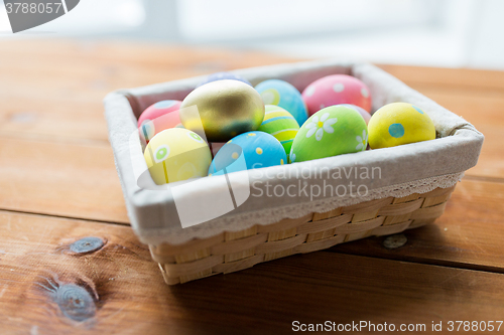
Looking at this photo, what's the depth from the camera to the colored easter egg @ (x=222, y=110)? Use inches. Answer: 15.2 in
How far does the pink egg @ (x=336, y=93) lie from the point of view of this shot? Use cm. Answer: 44.9 cm
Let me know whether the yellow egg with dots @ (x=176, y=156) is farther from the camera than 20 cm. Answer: yes
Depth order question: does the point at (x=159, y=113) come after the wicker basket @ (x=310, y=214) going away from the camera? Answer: yes
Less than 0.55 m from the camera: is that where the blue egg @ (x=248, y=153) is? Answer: yes
